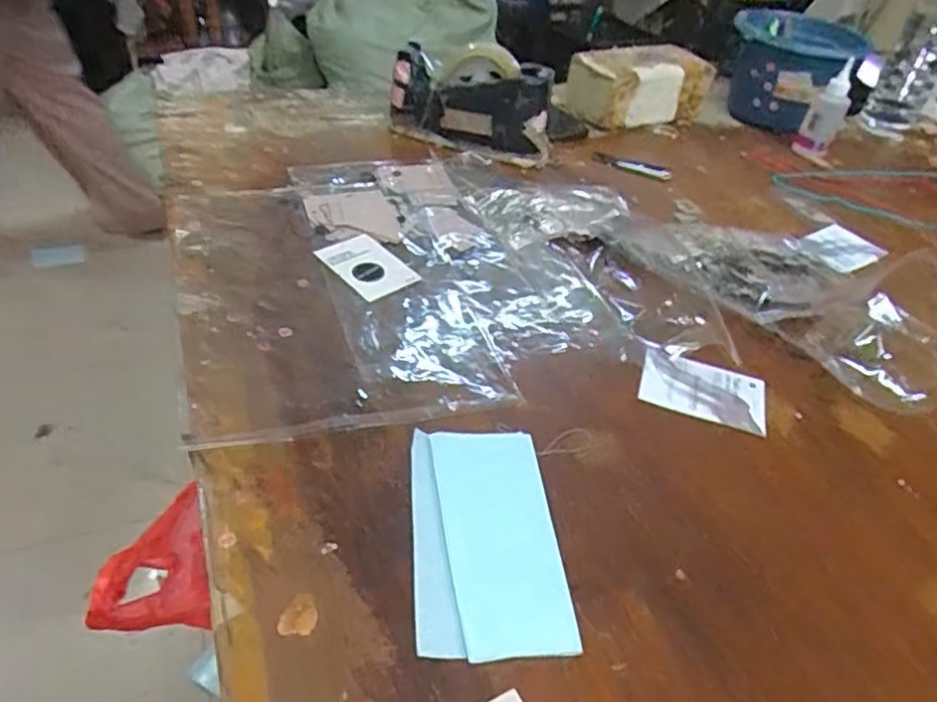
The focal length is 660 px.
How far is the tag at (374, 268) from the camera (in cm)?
62.9
